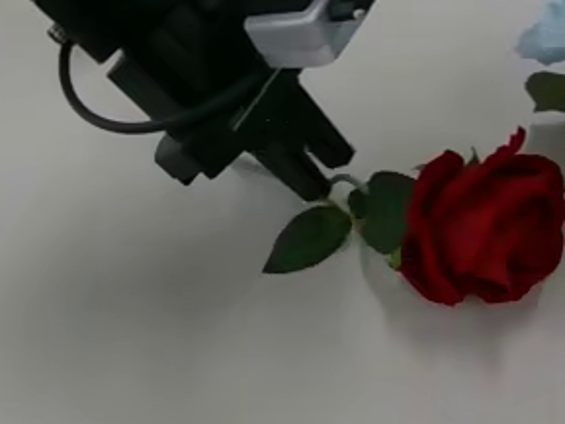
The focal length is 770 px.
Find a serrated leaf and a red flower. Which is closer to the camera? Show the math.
Serrated leaf: at (313, 237), depth ~ 45.2 cm
Red flower: at (505, 223), depth ~ 34.7 cm
Depths: 34.7 < 45.2
Answer: red flower
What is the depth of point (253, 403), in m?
0.410
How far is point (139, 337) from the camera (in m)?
0.467
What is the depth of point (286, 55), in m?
0.348
